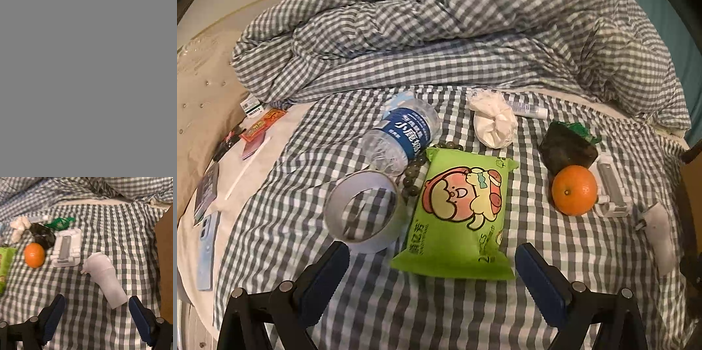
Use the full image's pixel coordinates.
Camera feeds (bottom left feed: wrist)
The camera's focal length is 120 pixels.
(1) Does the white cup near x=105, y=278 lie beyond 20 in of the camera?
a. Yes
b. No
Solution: b. No
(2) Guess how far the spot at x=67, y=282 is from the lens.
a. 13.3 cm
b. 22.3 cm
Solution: b. 22.3 cm
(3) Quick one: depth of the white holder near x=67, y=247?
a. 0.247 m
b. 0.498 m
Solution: a. 0.247 m
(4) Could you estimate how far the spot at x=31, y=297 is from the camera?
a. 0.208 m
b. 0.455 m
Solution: a. 0.208 m
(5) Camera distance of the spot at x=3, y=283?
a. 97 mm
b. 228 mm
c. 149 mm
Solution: b. 228 mm
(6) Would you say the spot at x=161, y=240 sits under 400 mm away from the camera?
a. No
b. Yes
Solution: b. Yes
